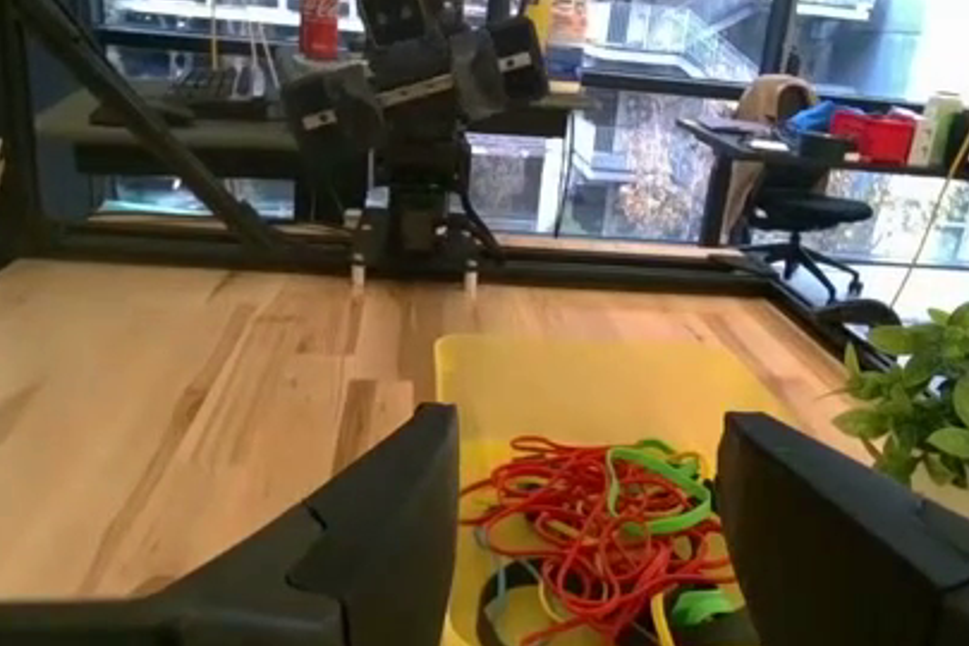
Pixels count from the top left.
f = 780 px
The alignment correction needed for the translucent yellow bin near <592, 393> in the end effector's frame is 31mm to the right and 169mm down.
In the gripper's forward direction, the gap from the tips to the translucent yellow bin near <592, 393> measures 336mm.
